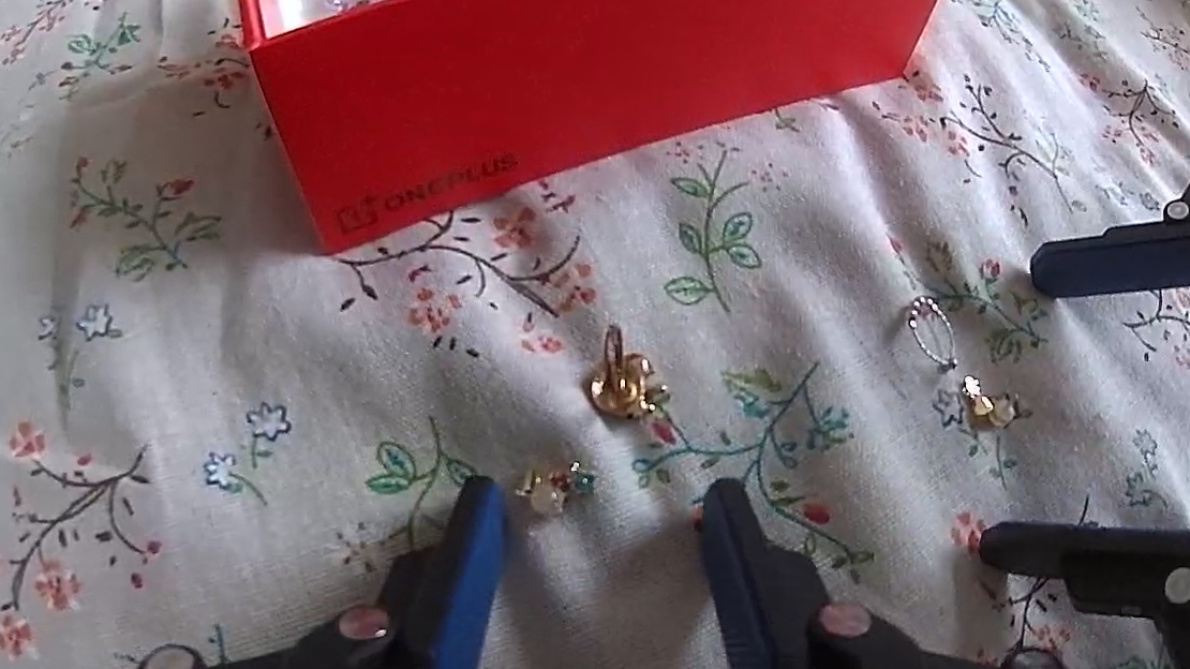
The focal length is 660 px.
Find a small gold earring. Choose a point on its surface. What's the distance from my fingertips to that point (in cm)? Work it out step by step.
Where the fingertips would meet: at (597, 506), depth ≈ 13.1 cm
Small gold earring: at (624, 387), depth ≈ 13.1 cm
Ahead = object depth − fingertip depth = 13.1 − 13.1 = 0.0 cm
Right of the fingertips ≈ 0.5 cm
Down from the fingertips ≈ -2.4 cm
Total distance = √(ahead² + right² + down²) = √(0.0² + 0.5² + (-2.4)²) = 2.5 cm
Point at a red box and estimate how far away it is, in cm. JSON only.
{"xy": [427, 102], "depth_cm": 11.5}
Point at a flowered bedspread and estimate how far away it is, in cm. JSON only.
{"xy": [82, 411], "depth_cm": 10.8}
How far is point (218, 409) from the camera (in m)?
0.12
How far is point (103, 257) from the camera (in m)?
0.12
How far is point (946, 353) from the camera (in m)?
0.14
